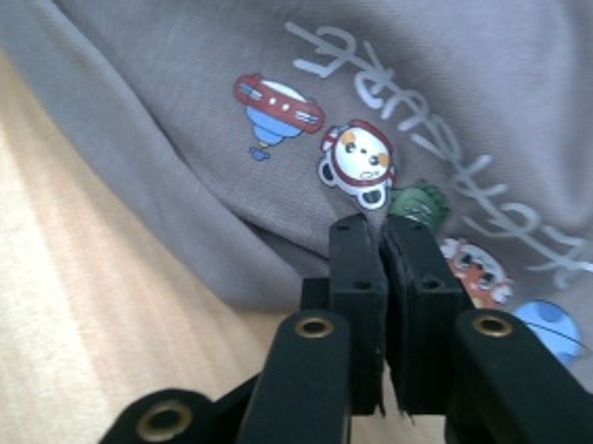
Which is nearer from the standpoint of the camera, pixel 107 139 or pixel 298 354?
pixel 298 354

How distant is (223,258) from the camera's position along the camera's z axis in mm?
107

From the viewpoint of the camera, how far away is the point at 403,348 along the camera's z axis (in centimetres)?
7.6

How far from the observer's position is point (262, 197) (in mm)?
115

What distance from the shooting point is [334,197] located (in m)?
0.116

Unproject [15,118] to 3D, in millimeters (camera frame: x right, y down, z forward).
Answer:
(-84, -31, 144)

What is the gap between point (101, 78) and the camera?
114 mm

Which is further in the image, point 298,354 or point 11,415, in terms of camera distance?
point 11,415

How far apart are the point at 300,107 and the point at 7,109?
90mm

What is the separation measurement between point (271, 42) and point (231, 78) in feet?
0.050

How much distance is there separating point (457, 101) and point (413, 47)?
2.0cm

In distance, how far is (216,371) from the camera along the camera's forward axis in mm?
120

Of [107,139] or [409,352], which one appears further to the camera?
[107,139]

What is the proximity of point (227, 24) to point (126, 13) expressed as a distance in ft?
0.087

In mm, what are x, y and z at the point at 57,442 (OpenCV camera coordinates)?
(-55, 52, 112)

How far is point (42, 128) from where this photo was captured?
139 millimetres

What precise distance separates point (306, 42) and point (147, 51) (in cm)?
4.3

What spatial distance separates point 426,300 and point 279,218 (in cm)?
5.0

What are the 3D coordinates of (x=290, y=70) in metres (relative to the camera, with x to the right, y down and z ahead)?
(-0.002, -0.044, 0.133)

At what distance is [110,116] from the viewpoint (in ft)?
0.379

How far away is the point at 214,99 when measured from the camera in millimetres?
133
